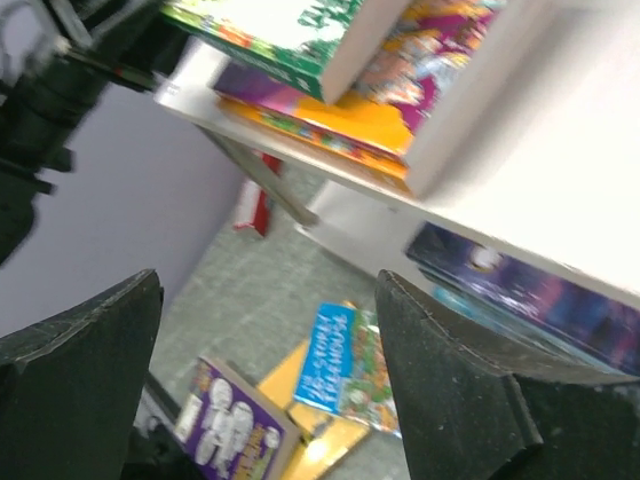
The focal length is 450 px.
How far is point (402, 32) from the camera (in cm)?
23.9
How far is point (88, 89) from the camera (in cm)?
32.8
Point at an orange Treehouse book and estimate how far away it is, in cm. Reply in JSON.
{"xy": [377, 119], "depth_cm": 22.5}
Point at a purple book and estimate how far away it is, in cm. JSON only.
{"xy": [234, 433], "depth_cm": 59.5}
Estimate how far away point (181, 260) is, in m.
0.881
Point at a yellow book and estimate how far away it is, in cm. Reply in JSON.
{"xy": [331, 437], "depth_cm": 54.1}
